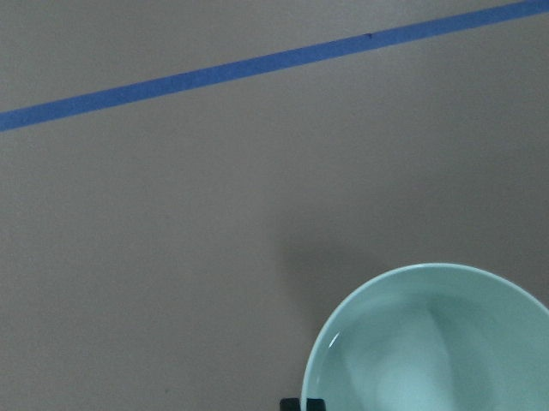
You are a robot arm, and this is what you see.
| the surface at (131, 131) depth estimate | 21.2cm |
| deeper object, the surface at (413, 136) vs the surface at (477, 314) | the surface at (413, 136) |
| the surface at (477, 314) to the surface at (212, 304) dist | 12.8cm |
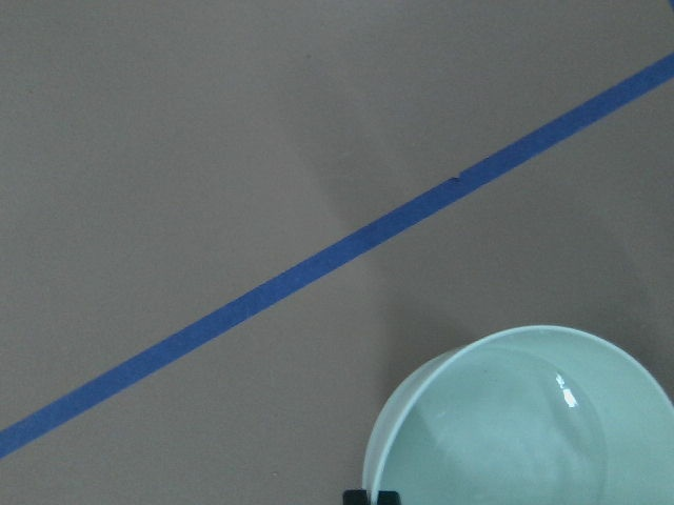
| the surface at (344, 210) depth estimate | 22.0cm |
| the surface at (231, 68) to the surface at (457, 282) dist | 13.9cm |
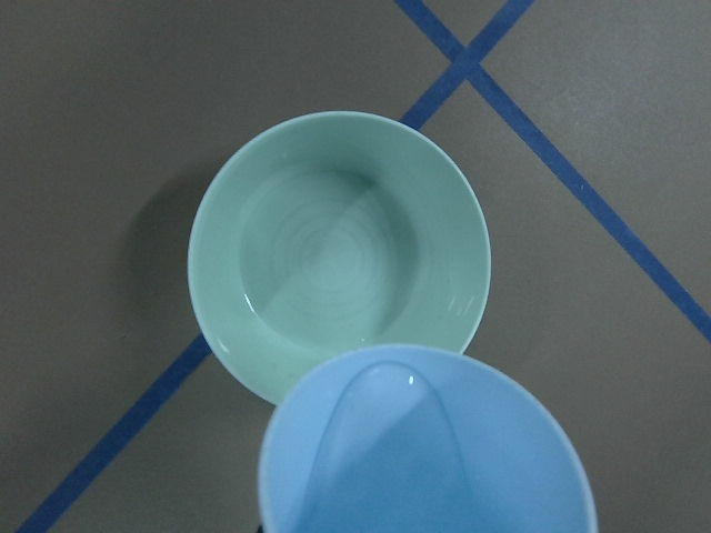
| the surface at (642, 112) depth estimate | 27.1cm |
| the surface at (540, 131) to the surface at (284, 329) dist | 16.2cm |
